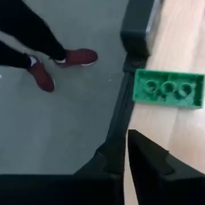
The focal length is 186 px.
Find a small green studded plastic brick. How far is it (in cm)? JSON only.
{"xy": [168, 89], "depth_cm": 17.7}
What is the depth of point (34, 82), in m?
1.143
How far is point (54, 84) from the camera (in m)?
1.114
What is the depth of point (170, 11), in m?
0.200
